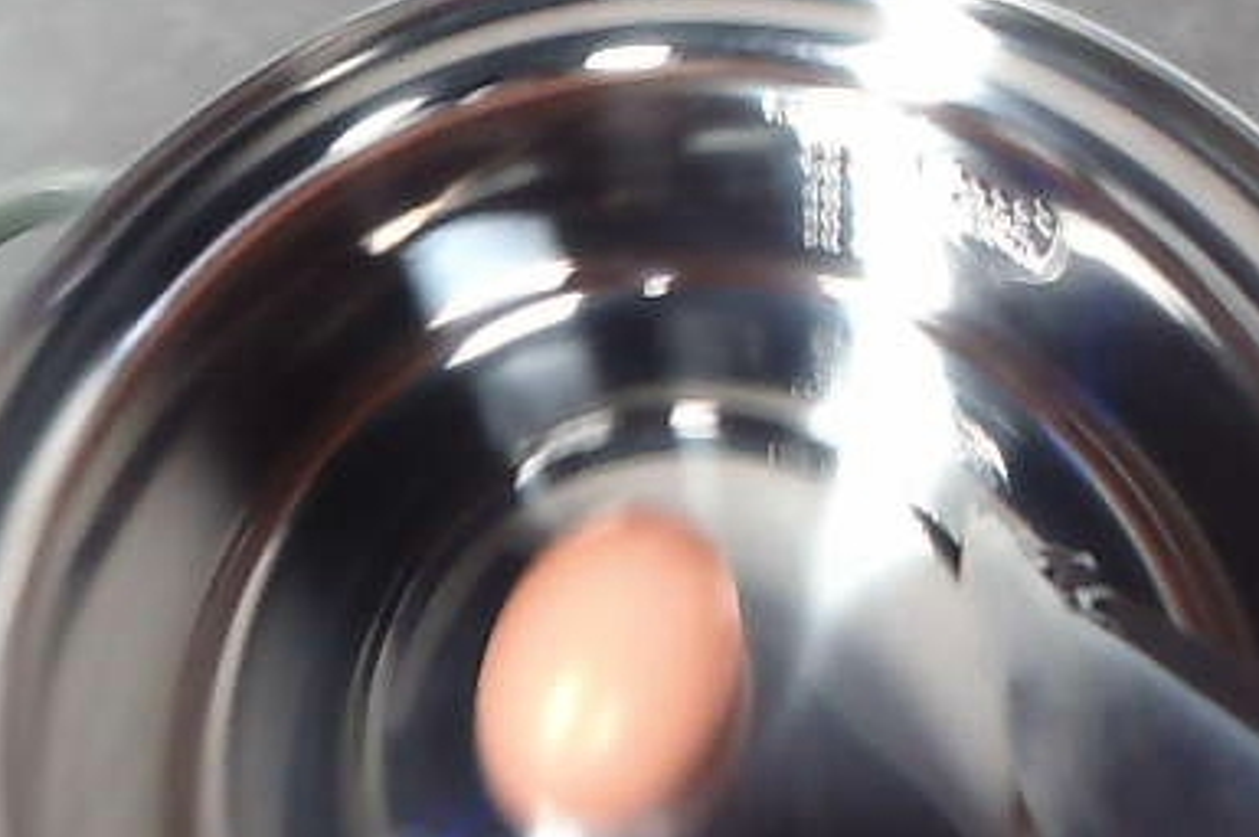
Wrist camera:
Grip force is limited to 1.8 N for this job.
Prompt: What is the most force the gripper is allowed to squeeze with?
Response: 1.8 N

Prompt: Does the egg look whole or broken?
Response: The part of the egg in view looks whole.

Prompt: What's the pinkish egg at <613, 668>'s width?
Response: Approx. 0.046 m.

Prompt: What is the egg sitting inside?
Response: A shiny, round metal bowl

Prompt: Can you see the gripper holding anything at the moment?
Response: No, I can't make out any gripper fingers holding something in this view.

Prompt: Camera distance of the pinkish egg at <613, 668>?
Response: Approx. 0.249 m.

